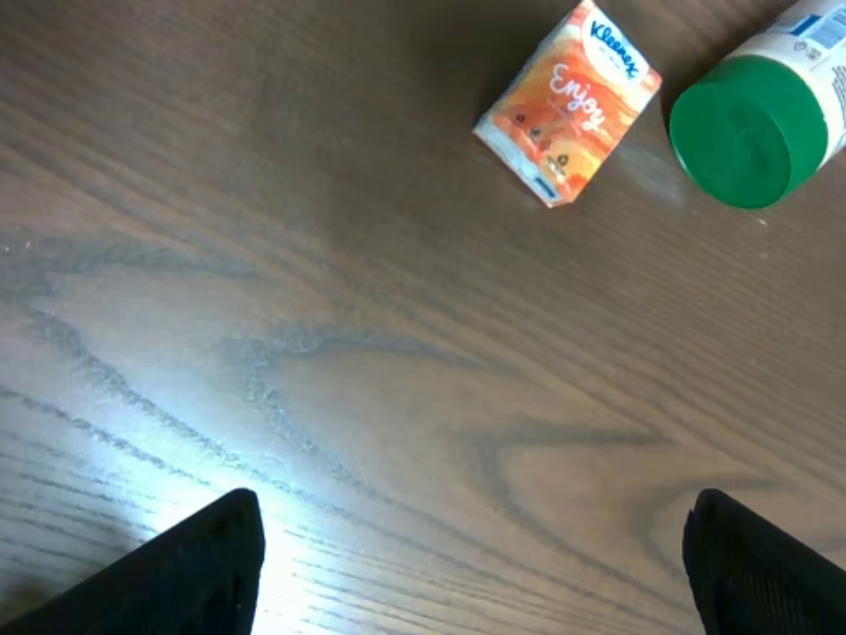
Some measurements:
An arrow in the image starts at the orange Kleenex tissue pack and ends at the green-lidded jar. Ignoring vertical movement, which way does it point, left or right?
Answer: Right.
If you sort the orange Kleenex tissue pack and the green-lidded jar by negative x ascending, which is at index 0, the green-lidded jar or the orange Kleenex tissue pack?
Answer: The green-lidded jar.
